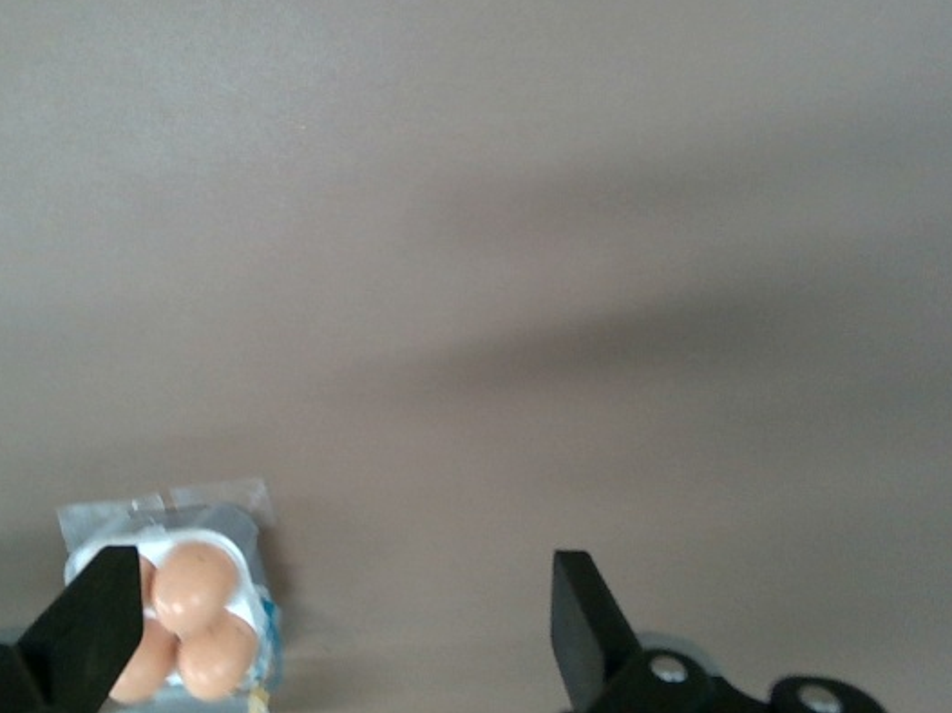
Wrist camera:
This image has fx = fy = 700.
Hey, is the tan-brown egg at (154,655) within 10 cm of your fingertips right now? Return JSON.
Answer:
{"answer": false}
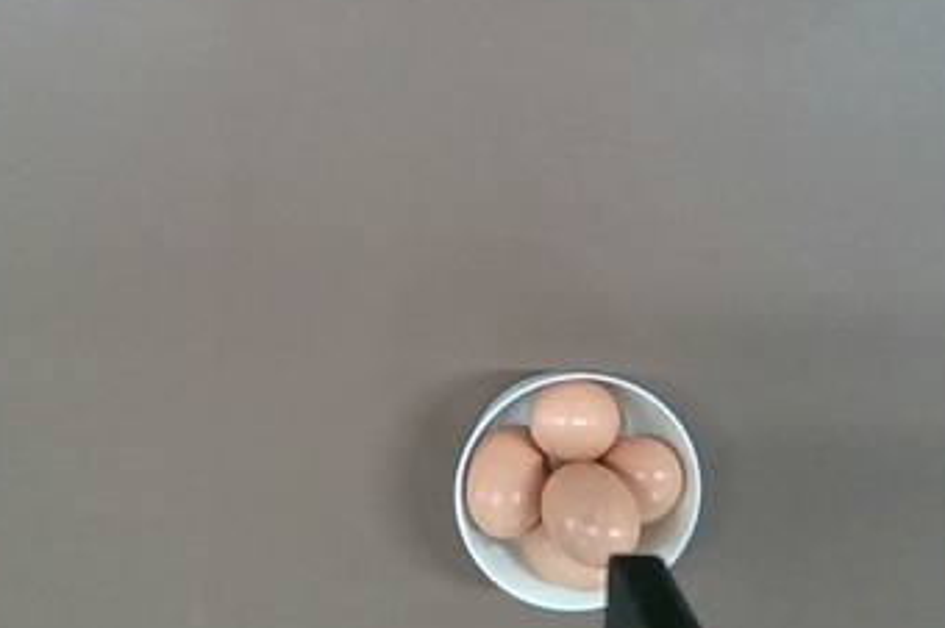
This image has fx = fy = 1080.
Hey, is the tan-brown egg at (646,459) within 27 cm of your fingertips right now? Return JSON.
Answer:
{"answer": false}
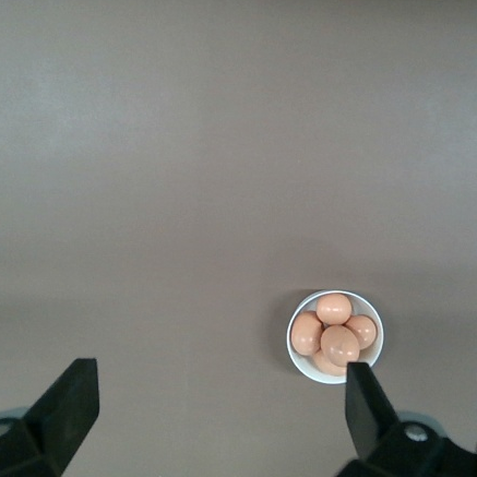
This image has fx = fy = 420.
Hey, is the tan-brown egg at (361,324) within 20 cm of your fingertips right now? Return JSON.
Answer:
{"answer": false}
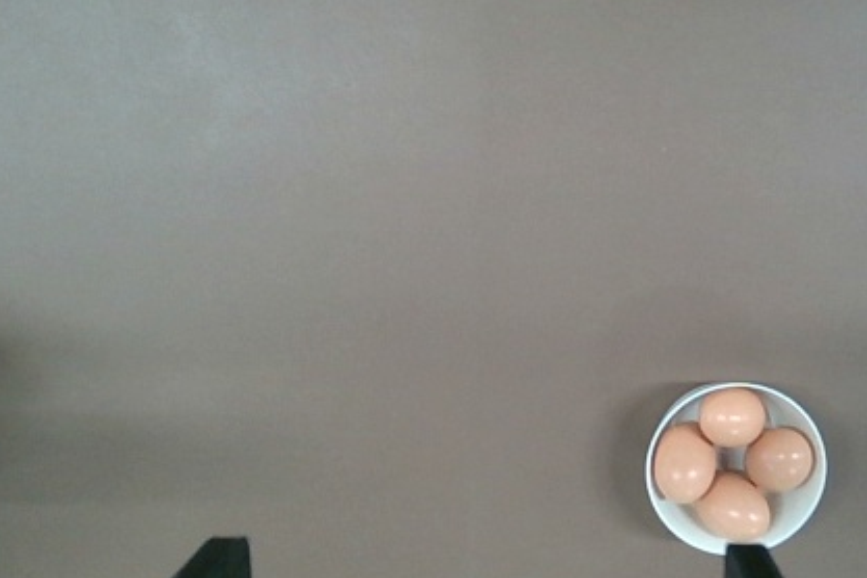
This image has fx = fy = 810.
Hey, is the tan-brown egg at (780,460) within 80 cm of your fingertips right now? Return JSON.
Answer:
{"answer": true}
